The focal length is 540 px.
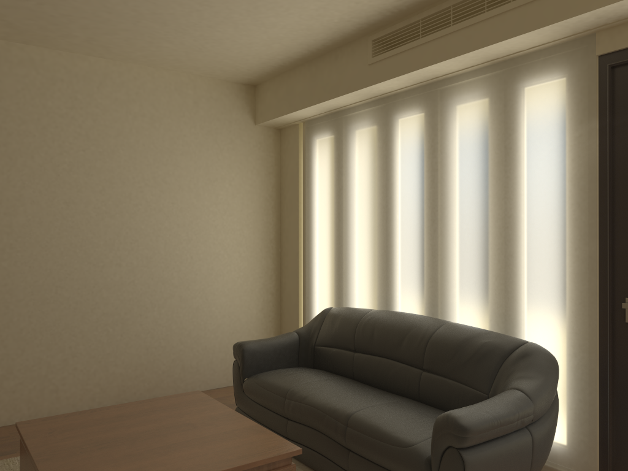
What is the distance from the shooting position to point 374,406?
10.5 ft

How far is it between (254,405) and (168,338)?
1.37m

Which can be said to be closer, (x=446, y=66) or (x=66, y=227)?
(x=446, y=66)

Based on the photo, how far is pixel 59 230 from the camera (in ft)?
14.6

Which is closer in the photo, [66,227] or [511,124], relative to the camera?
[511,124]

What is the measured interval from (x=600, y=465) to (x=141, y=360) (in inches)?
143

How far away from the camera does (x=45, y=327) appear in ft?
14.4

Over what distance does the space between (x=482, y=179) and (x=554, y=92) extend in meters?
0.68

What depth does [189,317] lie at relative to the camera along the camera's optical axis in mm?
5112

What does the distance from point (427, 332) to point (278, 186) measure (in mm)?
2686

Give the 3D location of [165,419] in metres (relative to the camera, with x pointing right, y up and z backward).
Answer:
(-0.80, -1.00, -2.94)

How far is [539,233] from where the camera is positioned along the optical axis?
10.7ft

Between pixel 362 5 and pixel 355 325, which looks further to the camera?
pixel 355 325

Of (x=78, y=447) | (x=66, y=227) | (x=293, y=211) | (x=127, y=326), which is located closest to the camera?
(x=78, y=447)

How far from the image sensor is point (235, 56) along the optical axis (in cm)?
462

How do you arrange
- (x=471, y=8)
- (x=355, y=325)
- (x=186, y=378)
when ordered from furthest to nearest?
(x=186, y=378) > (x=355, y=325) > (x=471, y=8)

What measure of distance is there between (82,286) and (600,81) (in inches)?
160

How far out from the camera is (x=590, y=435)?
3009 millimetres

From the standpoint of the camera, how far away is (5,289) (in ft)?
13.9

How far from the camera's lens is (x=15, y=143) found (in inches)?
168

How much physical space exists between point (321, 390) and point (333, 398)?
0.57 feet

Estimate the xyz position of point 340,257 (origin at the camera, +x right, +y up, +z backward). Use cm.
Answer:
(23, -19, -484)

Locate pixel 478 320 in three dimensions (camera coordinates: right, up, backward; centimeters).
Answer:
(109, -57, -363)
